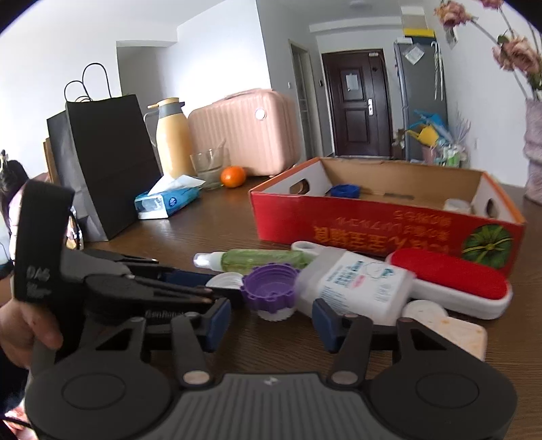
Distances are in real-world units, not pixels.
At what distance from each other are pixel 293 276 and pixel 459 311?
15.1cm

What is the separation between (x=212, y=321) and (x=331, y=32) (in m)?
5.18

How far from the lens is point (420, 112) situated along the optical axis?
2.14 meters

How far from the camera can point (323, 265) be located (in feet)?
0.65

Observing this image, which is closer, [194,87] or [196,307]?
[196,307]

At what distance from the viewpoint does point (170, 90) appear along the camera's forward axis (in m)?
3.02

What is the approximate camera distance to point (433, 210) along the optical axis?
0.657 feet

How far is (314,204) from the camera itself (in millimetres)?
270

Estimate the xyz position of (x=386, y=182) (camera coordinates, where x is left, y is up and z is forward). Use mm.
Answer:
(-208, 114, 417)

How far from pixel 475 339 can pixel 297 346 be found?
0.13 m

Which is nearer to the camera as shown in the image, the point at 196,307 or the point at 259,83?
the point at 196,307

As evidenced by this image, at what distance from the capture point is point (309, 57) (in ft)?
10.80

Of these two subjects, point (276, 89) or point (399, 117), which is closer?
point (276, 89)

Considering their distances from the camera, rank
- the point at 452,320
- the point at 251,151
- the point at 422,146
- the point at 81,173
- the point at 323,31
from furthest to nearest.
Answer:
the point at 323,31 > the point at 422,146 > the point at 251,151 > the point at 81,173 > the point at 452,320

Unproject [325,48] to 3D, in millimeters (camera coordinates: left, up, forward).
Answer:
(-1001, 3672, 3584)

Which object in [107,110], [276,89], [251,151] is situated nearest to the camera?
[107,110]

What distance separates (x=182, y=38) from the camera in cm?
247.8

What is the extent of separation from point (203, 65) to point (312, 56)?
2019mm

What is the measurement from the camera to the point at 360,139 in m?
4.25

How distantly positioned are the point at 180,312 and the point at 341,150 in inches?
195.79

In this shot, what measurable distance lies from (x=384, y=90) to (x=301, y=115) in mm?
1793

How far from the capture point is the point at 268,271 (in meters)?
0.22

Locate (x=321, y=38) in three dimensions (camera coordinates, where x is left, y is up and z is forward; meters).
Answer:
(-0.926, 3.868, 3.478)
